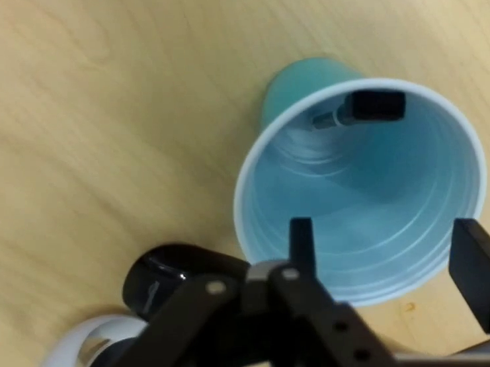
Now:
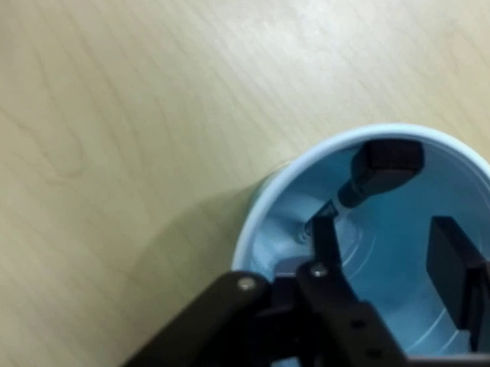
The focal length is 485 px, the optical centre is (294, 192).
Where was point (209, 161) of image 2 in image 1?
[227, 47]
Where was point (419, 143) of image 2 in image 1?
[402, 94]
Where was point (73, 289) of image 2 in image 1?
[115, 160]
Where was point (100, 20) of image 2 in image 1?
out of view
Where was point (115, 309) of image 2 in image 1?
[152, 176]
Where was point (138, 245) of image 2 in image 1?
[167, 124]
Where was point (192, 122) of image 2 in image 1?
[209, 9]
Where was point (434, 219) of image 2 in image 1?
moved
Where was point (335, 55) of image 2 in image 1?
out of view
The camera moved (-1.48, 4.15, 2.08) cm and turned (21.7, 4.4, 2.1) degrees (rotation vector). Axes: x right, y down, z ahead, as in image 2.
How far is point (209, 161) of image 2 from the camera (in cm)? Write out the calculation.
In image 1: (227, 47)
Lens distortion: small
Without the rotation = (227, 47) rotated by (-21.7, -4.4, -2.1) degrees = (190, 237)
Disparity in y = 237 - 161 = 76 px
Pixels from centre = 237 - 192 = 45 px
Depth = (focal length × move down - pixels from centre × move ahead) / disparity = (485 × 4.15 - 45 × 2.08) / 76 = (2012.75 - 93.6) / 76 = 1919.15 / 76 = 25.3 cm
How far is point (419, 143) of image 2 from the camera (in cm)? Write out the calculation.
In image 1: (402, 94)
Lens distortion: small
Without the rotation = (402, 94) rotated by (-21.7, -4.4, -2.1) degrees = (362, 277)
Disparity in y = 277 - 143 = 134 px
Pixels from centre = 277 - 192 = 85 px
Depth = (focal length × move down - pixels from centre × move ahead) / disparity = (485 × 4.15 - 85 × 2.08) / 134 = (2012.75 - 176.8) / 134 = 1835.95 / 134 = 13.7 cm
